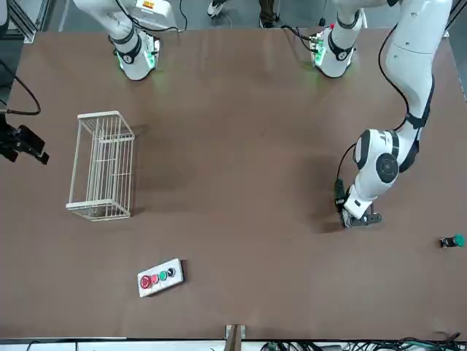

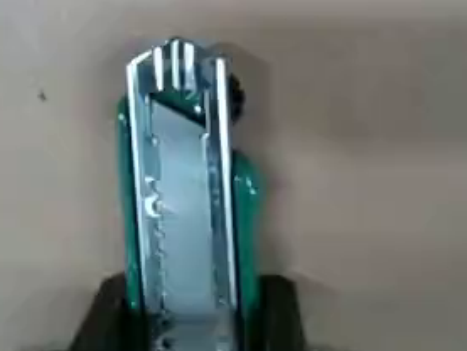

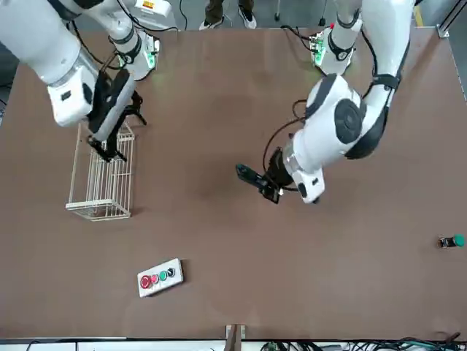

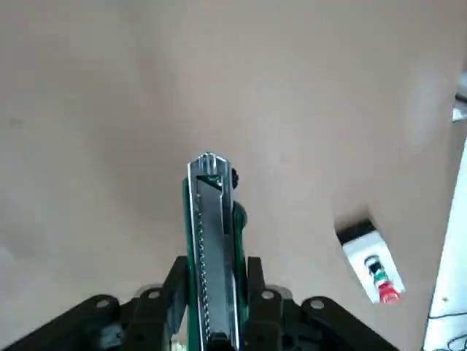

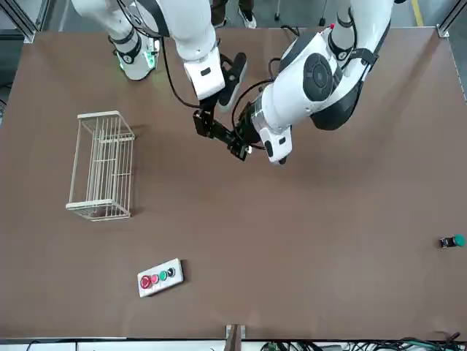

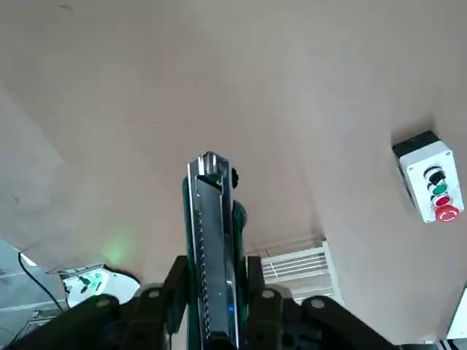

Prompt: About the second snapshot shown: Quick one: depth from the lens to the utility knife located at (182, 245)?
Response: The z-distance from the camera to the utility knife located at (182, 245) is 14.3 cm.

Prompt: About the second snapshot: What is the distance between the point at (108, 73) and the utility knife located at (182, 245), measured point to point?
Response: As the crow flies, the point at (108, 73) to the utility knife located at (182, 245) is 4.3 cm.

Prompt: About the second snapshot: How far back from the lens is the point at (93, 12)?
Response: The distance from the camera to the point at (93, 12) is 14.8 cm.

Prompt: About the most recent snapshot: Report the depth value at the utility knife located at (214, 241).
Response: The distance between the camera and the utility knife located at (214, 241) comes out to 14.0 cm.

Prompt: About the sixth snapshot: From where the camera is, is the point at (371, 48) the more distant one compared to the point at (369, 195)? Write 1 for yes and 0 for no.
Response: 0

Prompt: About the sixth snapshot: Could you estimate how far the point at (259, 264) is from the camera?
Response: The point at (259, 264) sits 13.5 cm from the camera.

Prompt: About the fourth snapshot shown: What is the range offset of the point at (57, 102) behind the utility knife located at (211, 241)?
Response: Behind the utility knife located at (211, 241), at a greater camera distance, sits the point at (57, 102), by 25.7 cm.

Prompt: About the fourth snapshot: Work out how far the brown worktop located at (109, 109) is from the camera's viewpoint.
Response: Judging by eye, the brown worktop located at (109, 109) is 40.8 cm from the camera.

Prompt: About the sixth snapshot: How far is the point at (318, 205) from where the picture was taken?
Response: The point at (318, 205) lies at roughly 62.6 cm from the camera.

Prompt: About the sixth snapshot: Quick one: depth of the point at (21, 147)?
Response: The distance from the camera to the point at (21, 147) is 54.4 cm.

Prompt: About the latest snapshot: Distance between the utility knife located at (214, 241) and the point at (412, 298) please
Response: The distance from the utility knife located at (214, 241) to the point at (412, 298) is 97.5 cm.

